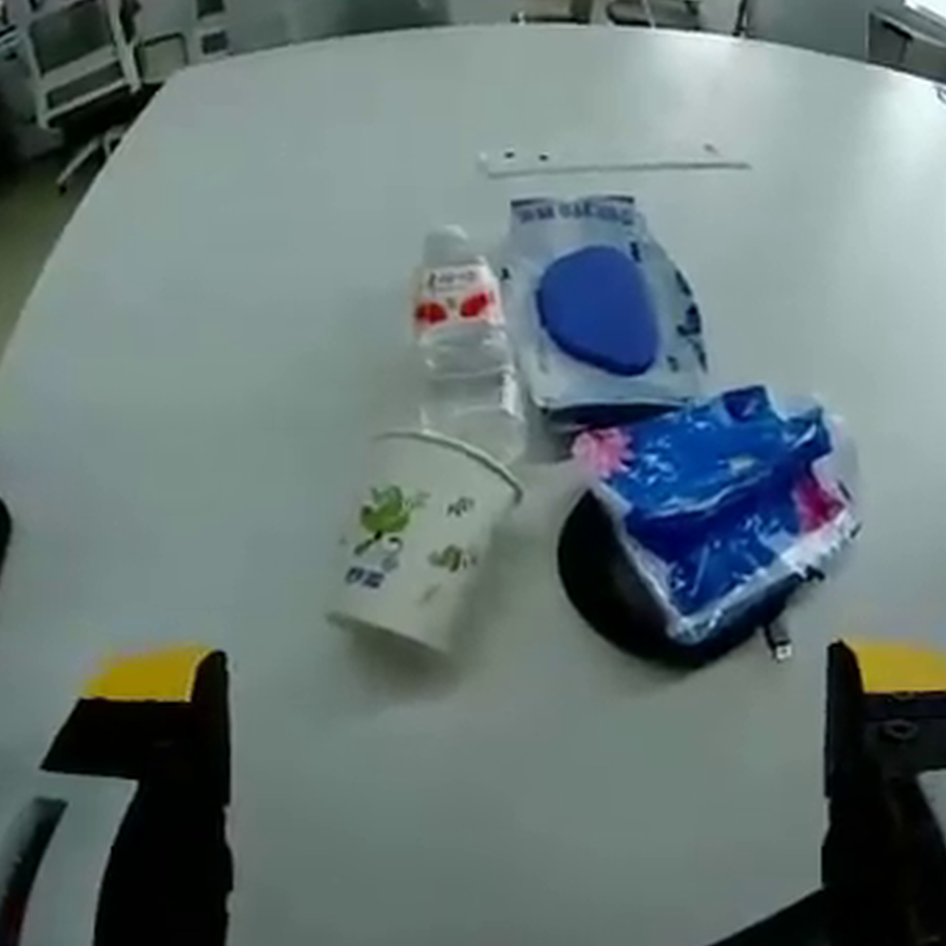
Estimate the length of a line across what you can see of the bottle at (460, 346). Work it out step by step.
Real span: about 4.7 cm
Endpoints: (418, 350), (509, 342)
Apparent span = sqrt((509 - 418)^2 + (350 - 342)^2) = 91 px
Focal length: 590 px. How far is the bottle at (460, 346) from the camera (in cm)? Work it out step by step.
Distance = focal length * real span / apparent span = 590 * 4.7 / 91 = 30.5 cm
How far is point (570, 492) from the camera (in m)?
0.303
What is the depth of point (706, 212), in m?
0.498
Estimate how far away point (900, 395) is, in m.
0.366
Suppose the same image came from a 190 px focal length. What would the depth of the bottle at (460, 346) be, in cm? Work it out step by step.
Distance = focal length * real span / apparent span = 190 * 4.7 / 91 = 9.8 cm
